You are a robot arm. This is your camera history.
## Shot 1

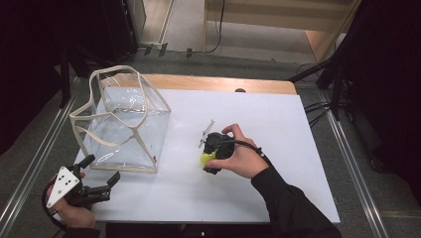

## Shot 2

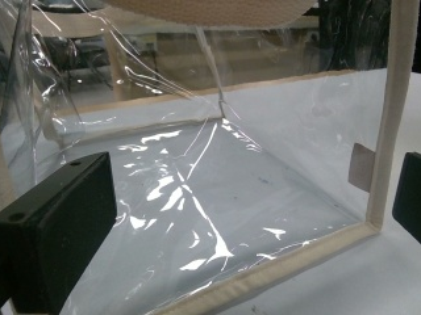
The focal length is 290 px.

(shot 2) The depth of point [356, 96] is 20.0 centimetres.
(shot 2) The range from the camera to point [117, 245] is 19.8 centimetres.
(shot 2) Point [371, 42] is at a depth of 17.4 centimetres.
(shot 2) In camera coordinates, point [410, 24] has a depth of 14.4 centimetres.
